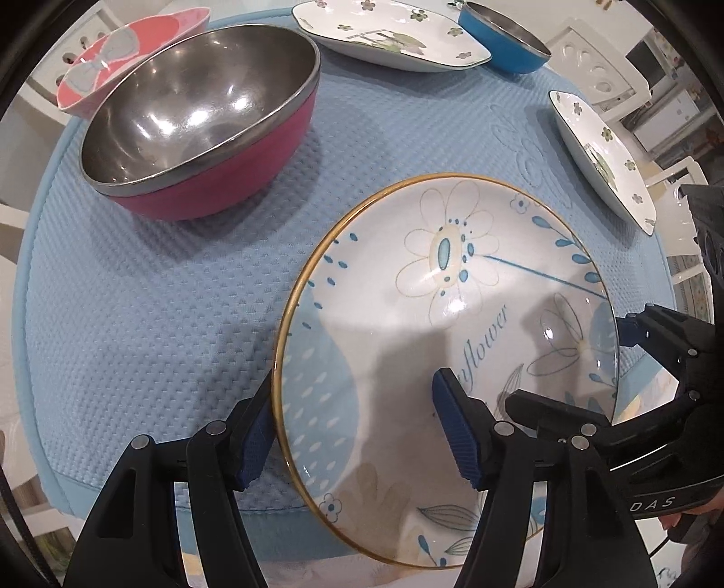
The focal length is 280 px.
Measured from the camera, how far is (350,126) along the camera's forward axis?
143mm

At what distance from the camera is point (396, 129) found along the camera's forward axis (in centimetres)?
14.9

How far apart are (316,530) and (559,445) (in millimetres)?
109

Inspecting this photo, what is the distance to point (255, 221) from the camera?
0.123 metres

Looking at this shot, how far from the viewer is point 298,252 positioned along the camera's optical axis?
0.123m

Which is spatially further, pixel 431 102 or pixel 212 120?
pixel 431 102

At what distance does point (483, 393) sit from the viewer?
116 mm

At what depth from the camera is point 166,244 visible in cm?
11.2

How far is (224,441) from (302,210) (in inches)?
4.13

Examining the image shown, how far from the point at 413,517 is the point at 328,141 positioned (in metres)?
0.192

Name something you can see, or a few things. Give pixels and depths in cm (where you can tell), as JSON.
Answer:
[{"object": "blue mat", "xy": [158, 316], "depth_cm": 10.6}, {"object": "blue steel-lined bowl", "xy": [506, 35]}, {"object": "pink bow-print dish", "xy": [113, 63]}, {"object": "pink steel-lined bowl", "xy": [203, 121], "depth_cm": 12.9}]

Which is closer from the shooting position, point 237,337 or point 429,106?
point 237,337

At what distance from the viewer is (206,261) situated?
0.115m

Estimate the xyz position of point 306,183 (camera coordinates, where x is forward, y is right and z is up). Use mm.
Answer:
(131, -26, 61)

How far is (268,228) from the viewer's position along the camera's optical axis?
0.404 ft

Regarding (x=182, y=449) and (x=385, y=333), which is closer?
(x=182, y=449)

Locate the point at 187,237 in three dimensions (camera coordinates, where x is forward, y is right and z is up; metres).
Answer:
(0.115, -0.084, 0.032)
